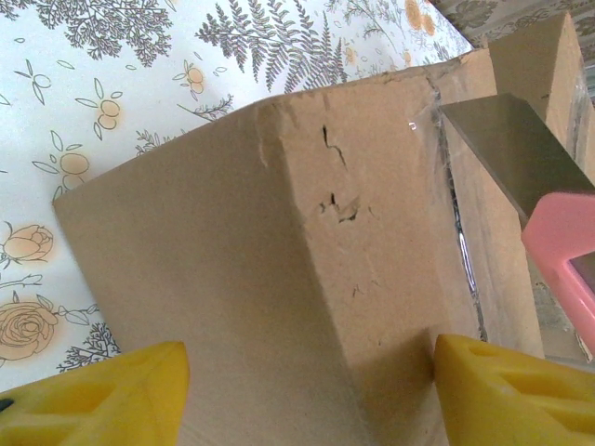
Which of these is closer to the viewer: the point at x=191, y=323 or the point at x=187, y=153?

point at x=187, y=153

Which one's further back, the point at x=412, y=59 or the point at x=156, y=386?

point at x=412, y=59

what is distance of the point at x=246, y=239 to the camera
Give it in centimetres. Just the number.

7.6

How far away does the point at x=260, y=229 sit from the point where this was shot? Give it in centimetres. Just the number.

7.1

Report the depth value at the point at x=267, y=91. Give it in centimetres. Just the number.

27.8

